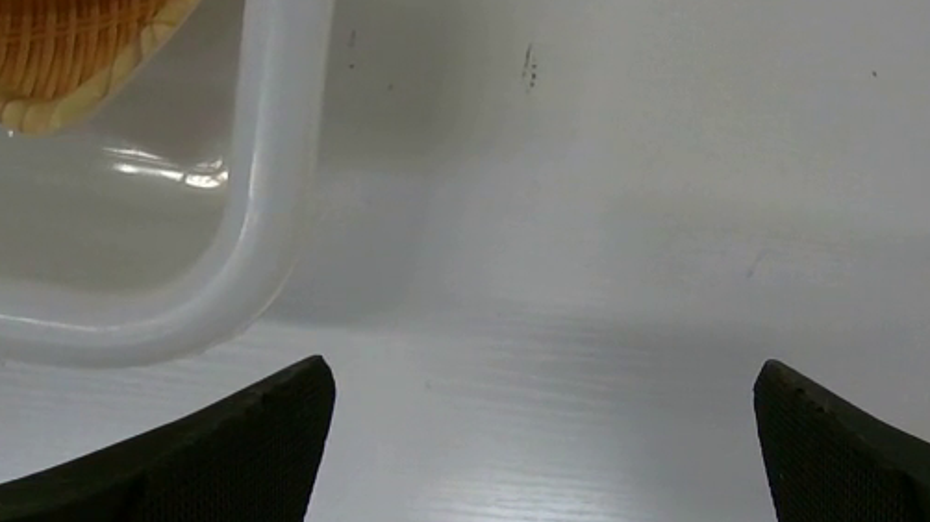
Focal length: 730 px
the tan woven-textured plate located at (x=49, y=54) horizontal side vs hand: left
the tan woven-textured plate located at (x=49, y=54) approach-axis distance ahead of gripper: 4 in
